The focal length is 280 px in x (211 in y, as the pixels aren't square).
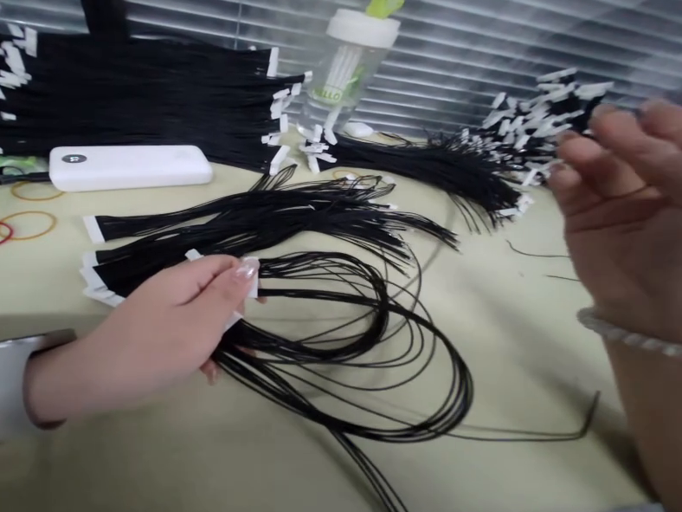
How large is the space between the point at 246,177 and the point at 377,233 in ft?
0.574

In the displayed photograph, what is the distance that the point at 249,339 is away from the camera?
153 millimetres

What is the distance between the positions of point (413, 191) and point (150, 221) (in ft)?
1.102

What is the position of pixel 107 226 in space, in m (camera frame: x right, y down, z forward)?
(-0.191, -0.033, 0.193)

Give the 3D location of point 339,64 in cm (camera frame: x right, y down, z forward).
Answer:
(-0.2, -33.7, 37.6)

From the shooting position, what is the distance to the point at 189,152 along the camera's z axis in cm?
27.3

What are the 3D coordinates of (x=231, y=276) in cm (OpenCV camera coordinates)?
(-5.8, 1.5, 14.5)

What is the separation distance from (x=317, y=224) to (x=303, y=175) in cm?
12.6

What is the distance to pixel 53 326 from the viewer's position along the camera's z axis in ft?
0.417

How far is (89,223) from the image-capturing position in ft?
0.601

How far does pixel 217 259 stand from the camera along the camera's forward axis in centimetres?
15.4

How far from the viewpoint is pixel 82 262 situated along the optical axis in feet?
0.536

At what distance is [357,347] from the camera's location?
19.9 centimetres

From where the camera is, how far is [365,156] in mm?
405

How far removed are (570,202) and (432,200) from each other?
20.7 cm

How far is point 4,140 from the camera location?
0.618 ft
